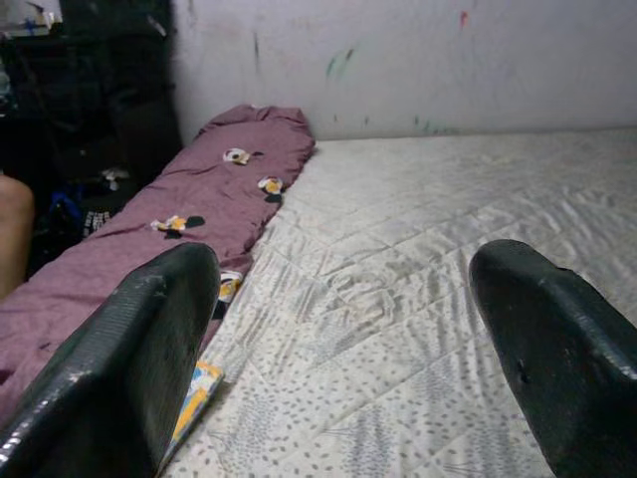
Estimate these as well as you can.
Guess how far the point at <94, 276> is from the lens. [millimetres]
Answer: 835 millimetres
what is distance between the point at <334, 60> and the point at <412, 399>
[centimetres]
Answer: 121.4 centimetres
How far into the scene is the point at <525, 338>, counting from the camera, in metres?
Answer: 0.079 metres
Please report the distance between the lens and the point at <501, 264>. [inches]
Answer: 3.5 inches
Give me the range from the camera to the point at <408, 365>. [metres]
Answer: 0.568 metres
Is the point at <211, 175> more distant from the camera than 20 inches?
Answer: yes
